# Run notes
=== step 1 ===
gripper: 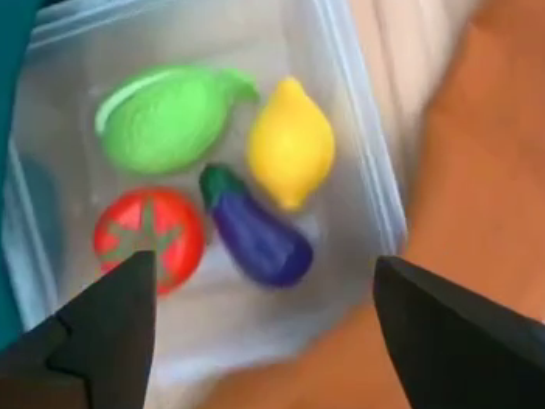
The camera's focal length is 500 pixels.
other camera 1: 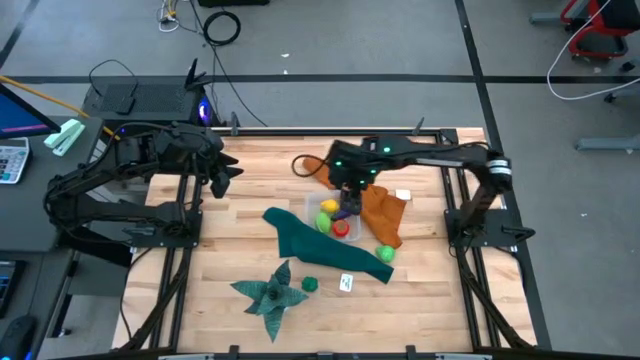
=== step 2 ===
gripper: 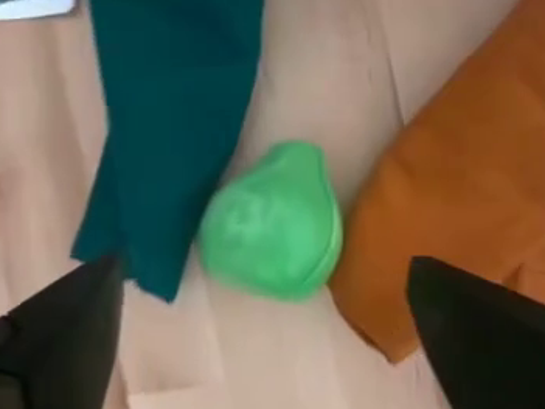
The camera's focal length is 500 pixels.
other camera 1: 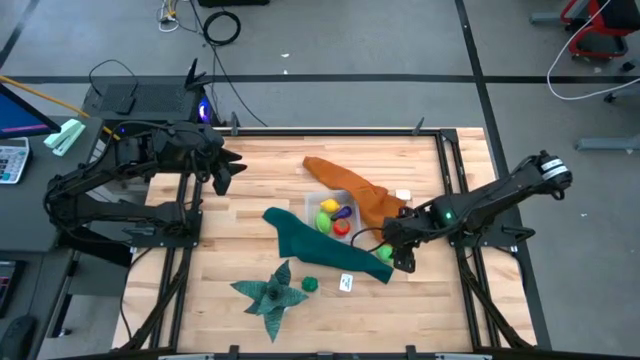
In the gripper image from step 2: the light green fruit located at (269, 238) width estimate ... 2 in
